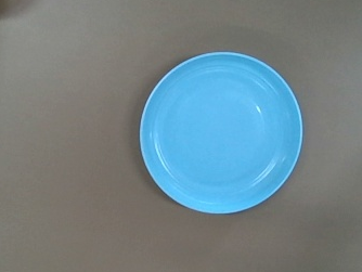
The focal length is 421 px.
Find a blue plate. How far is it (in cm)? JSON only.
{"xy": [221, 132], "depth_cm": 53.3}
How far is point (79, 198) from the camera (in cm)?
55.6
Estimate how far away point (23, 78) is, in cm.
53.2
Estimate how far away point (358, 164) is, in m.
0.541
